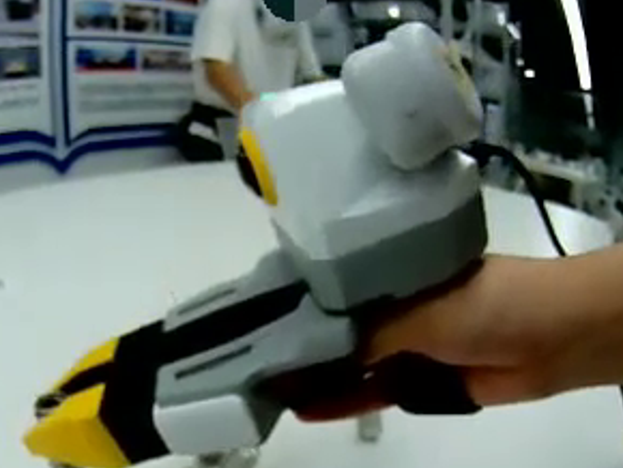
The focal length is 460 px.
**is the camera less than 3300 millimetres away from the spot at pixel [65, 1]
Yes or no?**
yes

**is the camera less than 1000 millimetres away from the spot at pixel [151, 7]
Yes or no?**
no

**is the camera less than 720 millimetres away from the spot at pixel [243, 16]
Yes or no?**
no

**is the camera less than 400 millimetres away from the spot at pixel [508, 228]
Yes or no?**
no

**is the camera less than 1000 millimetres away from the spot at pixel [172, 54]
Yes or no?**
no

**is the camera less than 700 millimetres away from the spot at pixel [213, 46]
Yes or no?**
no

